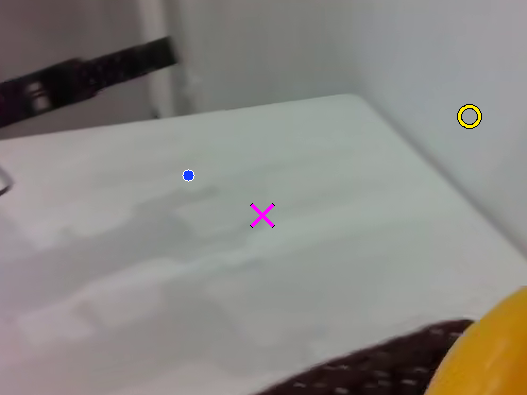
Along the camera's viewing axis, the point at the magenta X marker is 55.6 centimetres out.
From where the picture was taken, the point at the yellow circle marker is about 58.2 centimetres away.
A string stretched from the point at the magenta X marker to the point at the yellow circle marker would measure 21.1 centimetres.
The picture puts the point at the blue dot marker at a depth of 59.8 centimetres.
